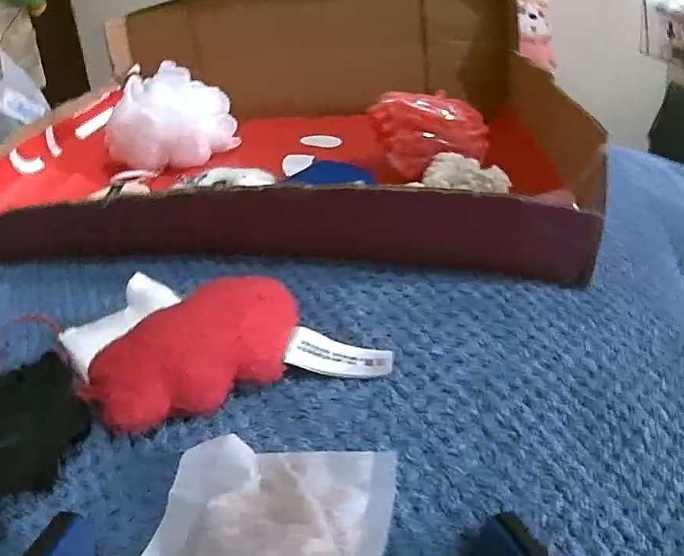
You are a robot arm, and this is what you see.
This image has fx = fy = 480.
* **range the surface at [3, 213] to the surface at [520, 513]:** 27.8 centimeters
* **distance from camera to the surface at [520, 513]:** 11.0 centimeters
* **estimated 3D distance, the surface at [617, 206] to the surface at [585, 550]:** 24.5 centimeters
* **the surface at [284, 173] rearward offset from the surface at [585, 550]:** 20.6 centimeters
